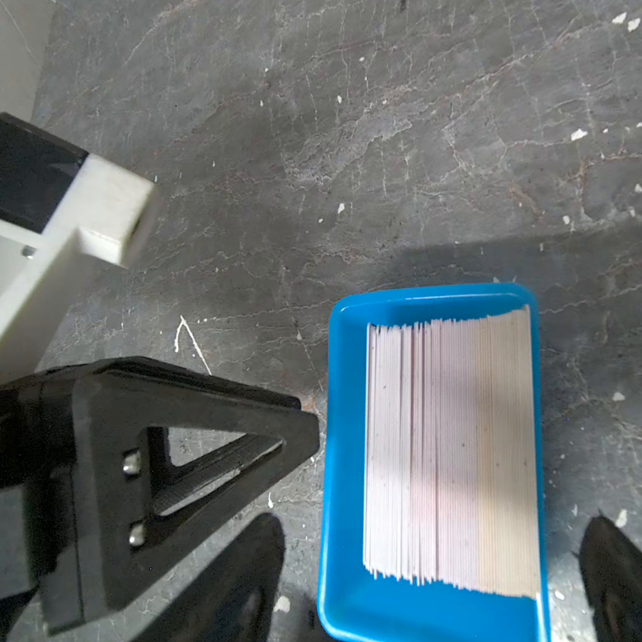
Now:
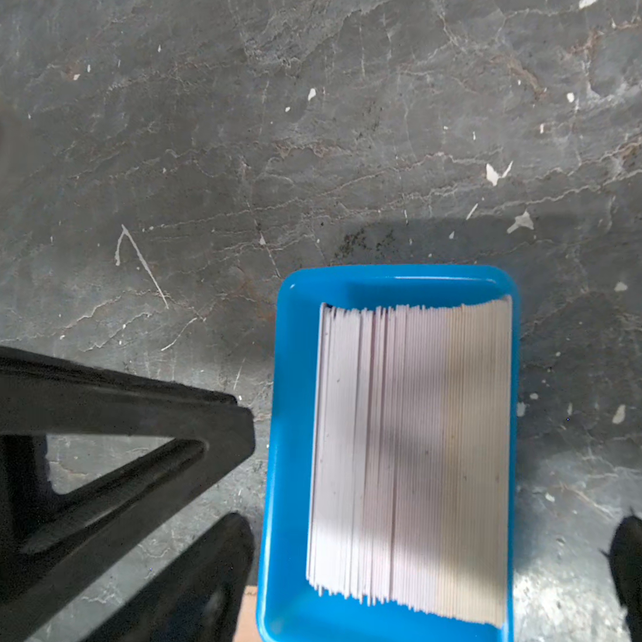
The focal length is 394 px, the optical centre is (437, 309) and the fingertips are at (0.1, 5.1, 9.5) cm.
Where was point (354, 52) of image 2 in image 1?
[377, 173]
